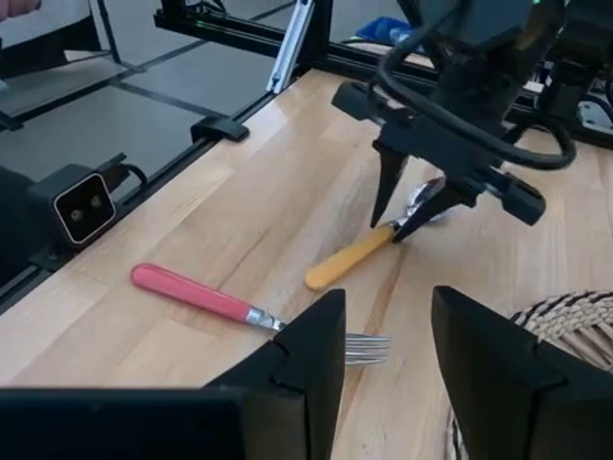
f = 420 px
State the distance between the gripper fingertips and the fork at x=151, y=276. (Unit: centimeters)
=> Distance is 24.3 cm.
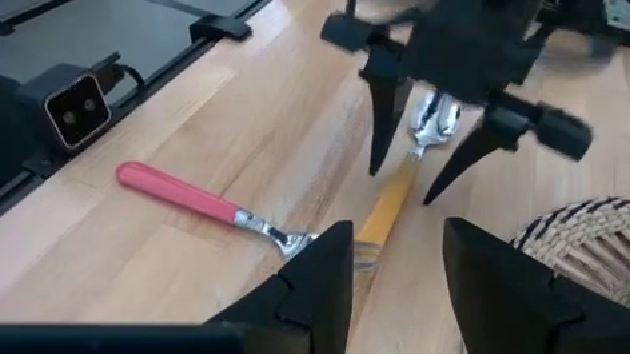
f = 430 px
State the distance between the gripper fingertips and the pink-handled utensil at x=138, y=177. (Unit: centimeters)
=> Distance is 24.8 cm.
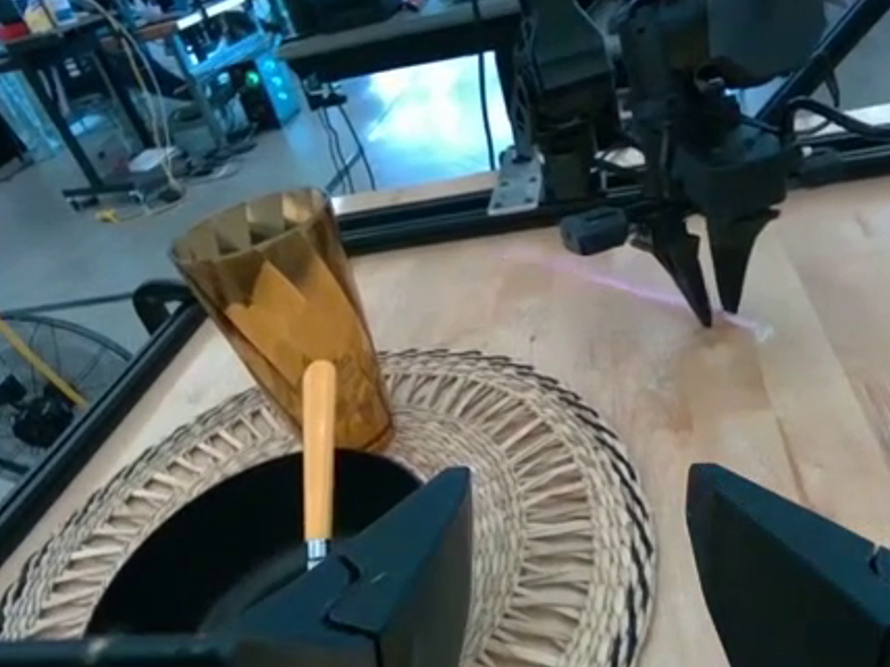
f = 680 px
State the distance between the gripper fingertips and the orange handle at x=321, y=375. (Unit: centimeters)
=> Distance is 27.1 cm.
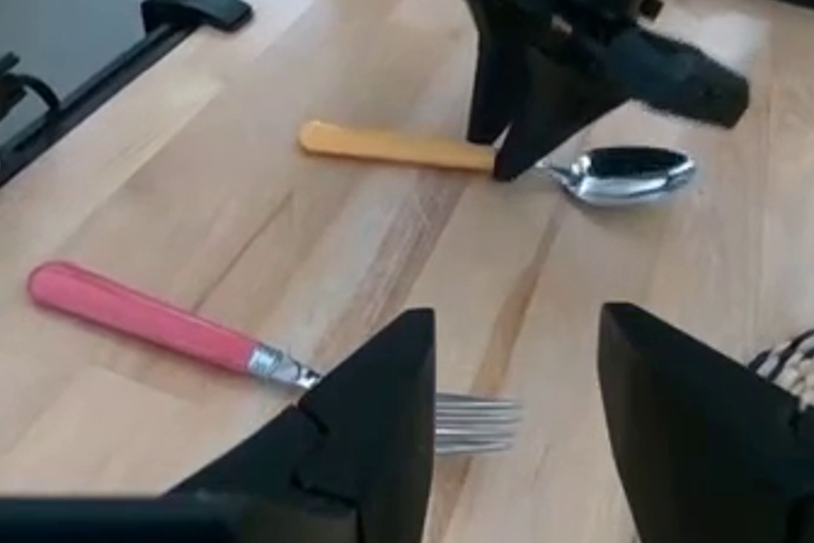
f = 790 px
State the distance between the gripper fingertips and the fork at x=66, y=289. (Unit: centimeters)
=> Distance is 24.3 cm.
